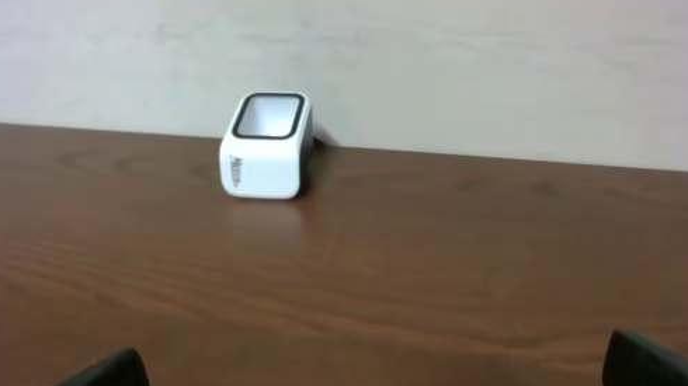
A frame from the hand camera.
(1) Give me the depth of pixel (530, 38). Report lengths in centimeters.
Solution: Approx. 51.3 centimeters.
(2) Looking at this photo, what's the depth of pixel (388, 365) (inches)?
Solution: Approx. 11.8 inches.
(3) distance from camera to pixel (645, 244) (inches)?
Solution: Approx. 16.0 inches.
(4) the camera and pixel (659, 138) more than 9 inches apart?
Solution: Yep.
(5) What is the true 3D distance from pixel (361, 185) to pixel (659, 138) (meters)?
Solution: Approx. 0.360 meters.
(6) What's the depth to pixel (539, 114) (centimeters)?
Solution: Approx. 54.7 centimeters.
